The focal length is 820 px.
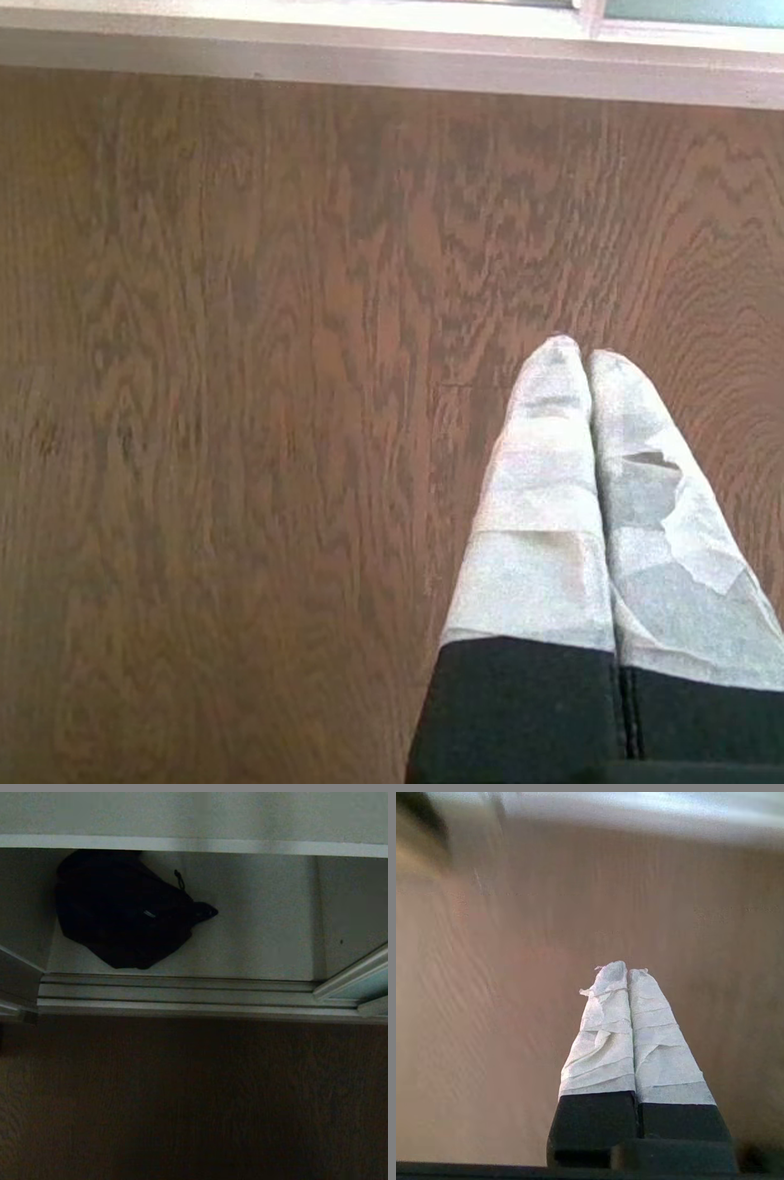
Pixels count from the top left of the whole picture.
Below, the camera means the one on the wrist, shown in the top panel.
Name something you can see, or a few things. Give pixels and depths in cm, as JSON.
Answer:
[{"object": "floor", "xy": [74, 400], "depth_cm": 61.6}]

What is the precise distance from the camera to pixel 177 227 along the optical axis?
61.5cm

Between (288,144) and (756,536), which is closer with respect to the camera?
(756,536)

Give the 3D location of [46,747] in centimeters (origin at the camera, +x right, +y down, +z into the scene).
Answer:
(-24.1, 25.2, 60.4)

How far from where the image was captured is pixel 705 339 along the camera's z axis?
56.2 cm

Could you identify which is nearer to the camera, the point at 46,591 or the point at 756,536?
the point at 756,536

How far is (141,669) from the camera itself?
1.963ft

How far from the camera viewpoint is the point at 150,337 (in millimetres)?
613

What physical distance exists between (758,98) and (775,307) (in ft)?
0.490

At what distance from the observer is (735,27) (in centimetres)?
48.6

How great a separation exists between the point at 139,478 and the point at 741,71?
505 mm

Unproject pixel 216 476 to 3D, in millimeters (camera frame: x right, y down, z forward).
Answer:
(-122, 60, 600)

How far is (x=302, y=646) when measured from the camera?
0.586 m

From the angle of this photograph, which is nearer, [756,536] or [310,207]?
[756,536]

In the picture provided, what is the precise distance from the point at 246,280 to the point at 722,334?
0.344 meters

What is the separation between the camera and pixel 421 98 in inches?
23.57

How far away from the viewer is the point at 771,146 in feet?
1.850

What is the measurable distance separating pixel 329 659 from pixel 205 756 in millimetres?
111
